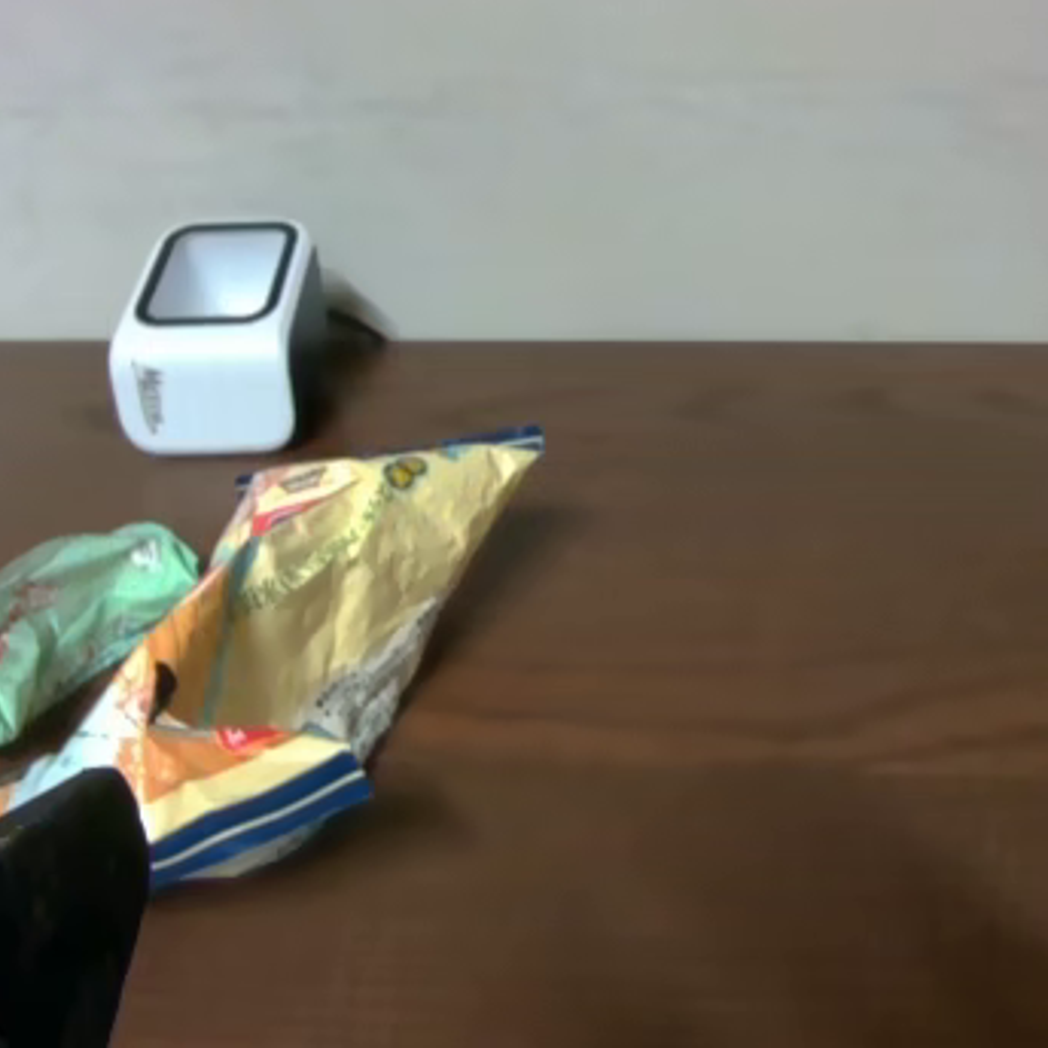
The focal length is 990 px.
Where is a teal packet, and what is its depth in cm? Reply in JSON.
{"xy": [56, 616], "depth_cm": 34.1}
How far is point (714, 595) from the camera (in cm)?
39.0
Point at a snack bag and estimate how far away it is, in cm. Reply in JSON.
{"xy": [342, 610], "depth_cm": 33.8}
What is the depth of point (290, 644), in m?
0.328
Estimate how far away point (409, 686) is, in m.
0.351
